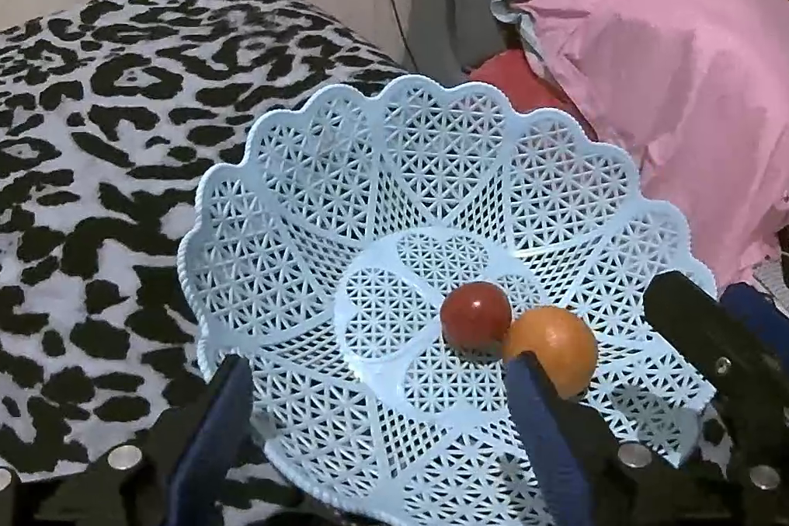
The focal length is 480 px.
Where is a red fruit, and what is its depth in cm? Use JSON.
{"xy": [470, 315], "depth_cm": 18.5}
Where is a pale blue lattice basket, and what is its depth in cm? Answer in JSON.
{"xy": [269, 205], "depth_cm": 20.5}
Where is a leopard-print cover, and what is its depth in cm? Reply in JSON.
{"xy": [59, 158], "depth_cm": 24.5}
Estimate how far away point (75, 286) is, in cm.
19.4
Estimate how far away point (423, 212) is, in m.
0.252
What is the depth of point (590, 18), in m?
0.952
